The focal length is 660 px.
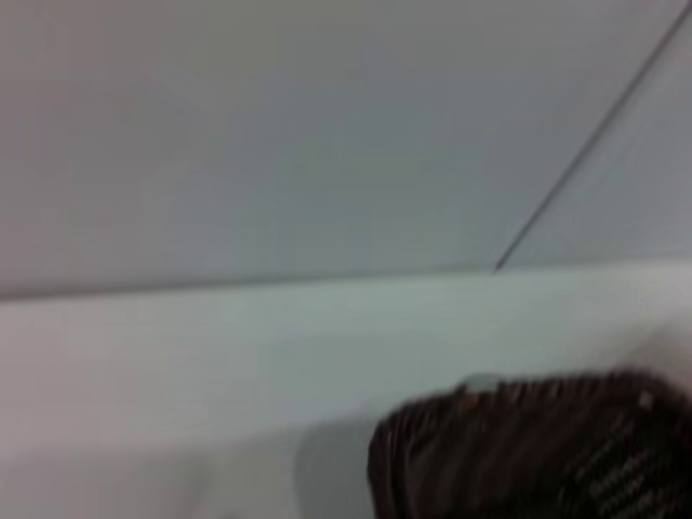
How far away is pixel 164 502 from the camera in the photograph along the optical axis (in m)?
0.37

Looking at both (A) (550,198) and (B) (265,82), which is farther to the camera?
(A) (550,198)

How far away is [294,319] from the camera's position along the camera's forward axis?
48.4cm

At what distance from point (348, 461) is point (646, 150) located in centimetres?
28.7

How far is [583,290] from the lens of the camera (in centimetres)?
61.1

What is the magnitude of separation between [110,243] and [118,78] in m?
0.12

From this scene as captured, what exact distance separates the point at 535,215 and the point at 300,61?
23.0 centimetres

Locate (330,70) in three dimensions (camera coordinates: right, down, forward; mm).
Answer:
(-4, -97, 334)

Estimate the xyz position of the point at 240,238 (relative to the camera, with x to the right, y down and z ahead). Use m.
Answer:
(-0.064, -0.016, 0.429)

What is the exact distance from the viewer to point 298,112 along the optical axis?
0.35 metres

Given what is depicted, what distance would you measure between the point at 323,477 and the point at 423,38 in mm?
263

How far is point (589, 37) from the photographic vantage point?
353mm

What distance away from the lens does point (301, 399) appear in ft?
1.45

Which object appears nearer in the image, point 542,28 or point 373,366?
point 542,28

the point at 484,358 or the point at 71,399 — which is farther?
the point at 484,358

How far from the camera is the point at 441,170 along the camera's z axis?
1.361ft

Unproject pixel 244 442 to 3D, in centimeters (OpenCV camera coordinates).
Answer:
(-5.8, 11.2, 40.9)

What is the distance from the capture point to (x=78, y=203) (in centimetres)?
36.9

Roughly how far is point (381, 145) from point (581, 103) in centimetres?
12.1

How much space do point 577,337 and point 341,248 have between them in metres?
0.24

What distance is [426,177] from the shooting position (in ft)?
1.37
